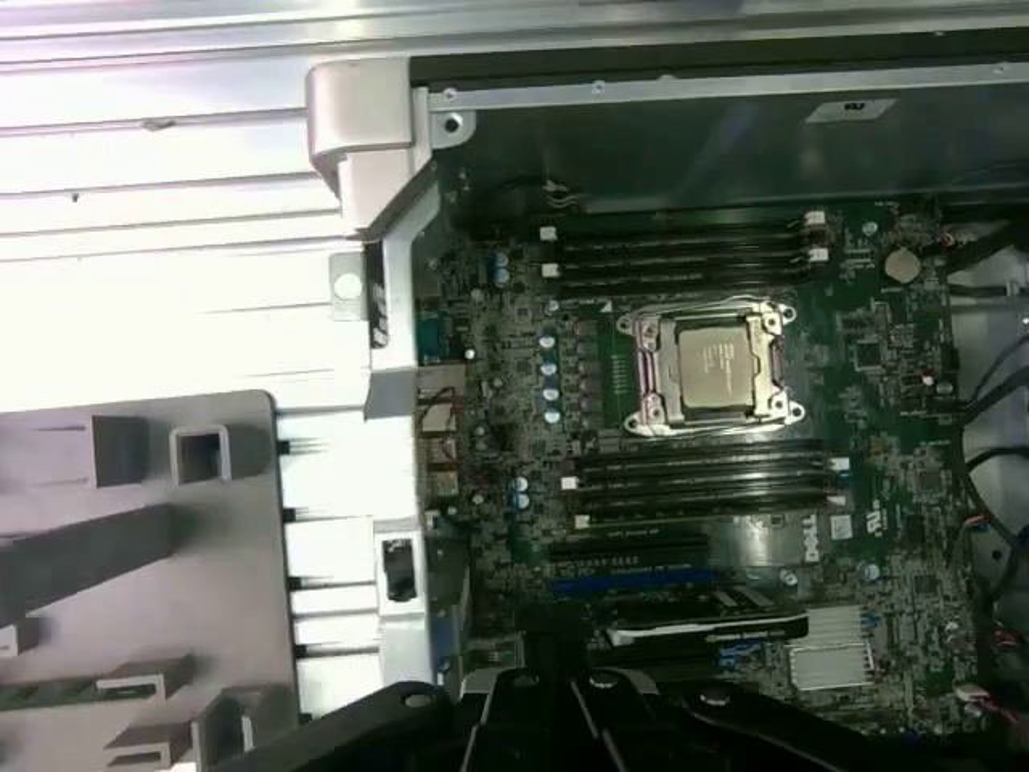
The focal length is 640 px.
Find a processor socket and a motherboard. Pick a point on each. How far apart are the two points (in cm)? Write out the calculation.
Processor socket: pixel (709, 357), depth ≈ 35.2 cm
Motherboard: pixel (687, 417), depth ≈ 35.3 cm
Difference across the image ≈ 3.5 cm
Depth difference = 35.3 − 35.2 = 0.1 cm
Total distance = √(difference across the image² + depth difference²) = √(3.5² + 0.1²) = 3.5 cm
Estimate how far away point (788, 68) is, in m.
0.218
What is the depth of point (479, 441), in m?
0.354
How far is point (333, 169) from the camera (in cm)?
22.1
